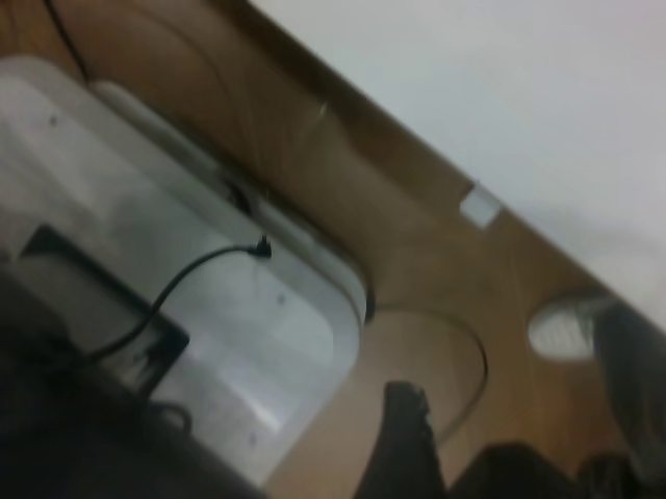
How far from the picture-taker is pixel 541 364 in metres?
0.994

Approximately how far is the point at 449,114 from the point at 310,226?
26.70 inches

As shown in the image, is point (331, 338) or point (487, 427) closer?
point (331, 338)

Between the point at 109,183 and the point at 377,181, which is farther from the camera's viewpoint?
the point at 377,181

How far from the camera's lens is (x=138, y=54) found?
3.190 feet

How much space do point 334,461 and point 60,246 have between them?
60.5cm

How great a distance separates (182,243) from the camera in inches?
25.79

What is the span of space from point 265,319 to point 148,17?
565mm

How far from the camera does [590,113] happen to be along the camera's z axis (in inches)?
12.45

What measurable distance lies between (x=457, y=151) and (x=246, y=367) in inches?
16.17

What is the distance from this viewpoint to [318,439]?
3.469ft

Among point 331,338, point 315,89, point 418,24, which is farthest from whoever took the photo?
point 315,89

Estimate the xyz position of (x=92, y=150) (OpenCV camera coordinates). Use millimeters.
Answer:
(-243, -109, 659)

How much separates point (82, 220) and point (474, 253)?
575mm

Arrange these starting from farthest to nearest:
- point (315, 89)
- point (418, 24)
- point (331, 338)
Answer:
1. point (315, 89)
2. point (331, 338)
3. point (418, 24)

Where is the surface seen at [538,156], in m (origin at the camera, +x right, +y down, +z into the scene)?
(0.107, -0.050, 0.322)

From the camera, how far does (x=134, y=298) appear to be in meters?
0.667

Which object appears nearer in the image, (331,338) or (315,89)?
(331,338)

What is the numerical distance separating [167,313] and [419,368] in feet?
1.606

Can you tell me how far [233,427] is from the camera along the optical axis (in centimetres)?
68.2

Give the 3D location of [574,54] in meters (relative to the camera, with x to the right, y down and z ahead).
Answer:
(0.121, -0.099, 0.313)

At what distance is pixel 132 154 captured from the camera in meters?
0.659

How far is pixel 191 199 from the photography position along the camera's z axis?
65.6 centimetres
